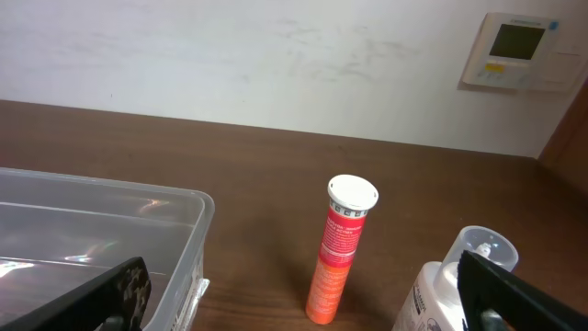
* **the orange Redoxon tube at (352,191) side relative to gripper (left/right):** right
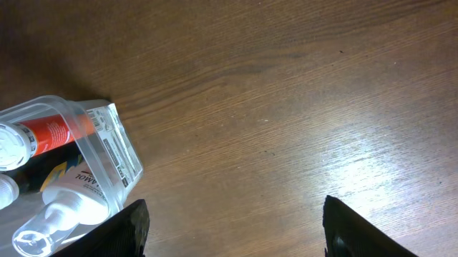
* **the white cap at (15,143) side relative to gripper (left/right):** left
